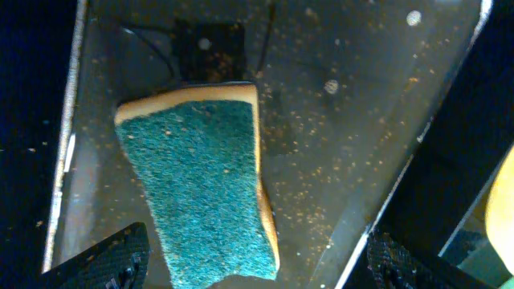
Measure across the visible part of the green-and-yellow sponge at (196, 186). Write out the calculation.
Real span: about 4.6 cm
Edge pixels: (144, 194), (260, 178)
Span in pixels = sqrt((260 - 144)^2 + (194 - 178)^2) = 117 px
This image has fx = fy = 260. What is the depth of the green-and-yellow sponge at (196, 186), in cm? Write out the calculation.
Distance = focal length * real span / span in pixels = 260 * 4.6 / 117 = 10.2 cm
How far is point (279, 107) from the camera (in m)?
0.127
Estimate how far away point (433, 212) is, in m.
0.133
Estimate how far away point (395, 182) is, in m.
0.156
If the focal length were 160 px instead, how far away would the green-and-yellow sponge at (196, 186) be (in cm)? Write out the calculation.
Distance = focal length * real span / span in pixels = 160 * 4.6 / 117 = 6.3 cm
